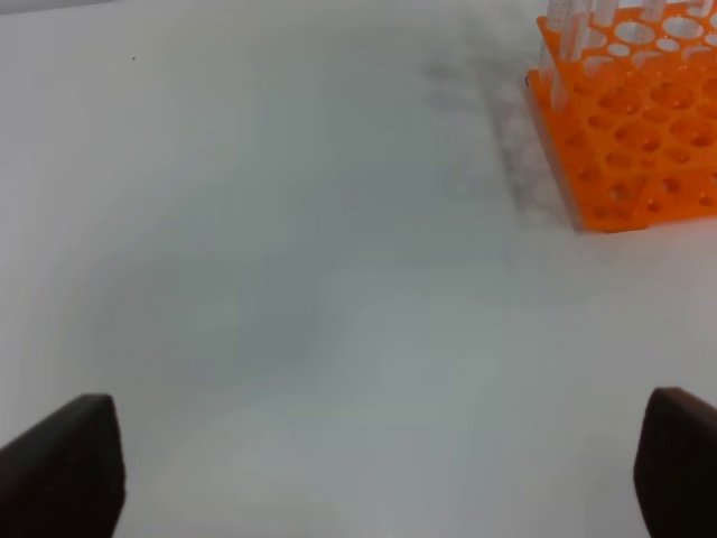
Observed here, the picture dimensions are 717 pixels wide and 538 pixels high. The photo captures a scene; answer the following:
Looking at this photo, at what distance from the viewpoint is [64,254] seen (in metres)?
0.425

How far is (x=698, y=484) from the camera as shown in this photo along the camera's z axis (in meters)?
0.105

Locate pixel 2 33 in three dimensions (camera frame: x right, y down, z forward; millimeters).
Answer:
(-313, -207, 591)

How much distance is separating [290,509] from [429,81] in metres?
0.344

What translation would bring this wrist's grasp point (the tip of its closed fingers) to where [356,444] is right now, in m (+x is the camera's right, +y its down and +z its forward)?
(-0.007, 0.055, 0.214)

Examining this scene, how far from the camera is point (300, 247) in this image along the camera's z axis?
42.3cm

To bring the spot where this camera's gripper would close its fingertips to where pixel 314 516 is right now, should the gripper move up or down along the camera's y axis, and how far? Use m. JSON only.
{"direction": "down", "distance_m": 0.083}

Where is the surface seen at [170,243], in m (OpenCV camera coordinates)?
(-0.122, -0.018, 0.428)

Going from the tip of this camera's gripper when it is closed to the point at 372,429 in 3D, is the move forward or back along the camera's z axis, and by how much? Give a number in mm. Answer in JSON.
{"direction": "forward", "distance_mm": 219}

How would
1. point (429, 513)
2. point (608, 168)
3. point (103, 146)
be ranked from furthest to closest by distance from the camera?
point (103, 146), point (608, 168), point (429, 513)

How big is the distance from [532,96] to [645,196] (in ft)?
0.457

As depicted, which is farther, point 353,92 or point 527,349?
point 353,92

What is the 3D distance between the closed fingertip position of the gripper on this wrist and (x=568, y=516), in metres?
0.225

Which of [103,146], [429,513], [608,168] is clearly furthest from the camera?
[103,146]

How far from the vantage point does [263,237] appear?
43.0cm

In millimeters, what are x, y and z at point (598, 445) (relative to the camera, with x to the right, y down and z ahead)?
(114, 85, 335)

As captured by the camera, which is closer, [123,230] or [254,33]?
[123,230]

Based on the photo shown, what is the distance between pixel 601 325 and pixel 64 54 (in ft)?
1.547

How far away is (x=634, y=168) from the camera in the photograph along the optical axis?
0.392 meters

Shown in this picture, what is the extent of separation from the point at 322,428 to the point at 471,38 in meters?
0.365

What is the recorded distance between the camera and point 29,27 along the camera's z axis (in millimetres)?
595

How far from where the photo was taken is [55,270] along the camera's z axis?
41.7 cm

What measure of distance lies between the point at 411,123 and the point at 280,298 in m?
0.180

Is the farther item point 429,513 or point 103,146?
point 103,146

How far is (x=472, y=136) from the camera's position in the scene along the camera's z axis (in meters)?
0.487

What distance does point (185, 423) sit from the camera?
34.9 cm

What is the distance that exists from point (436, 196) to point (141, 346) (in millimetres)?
206
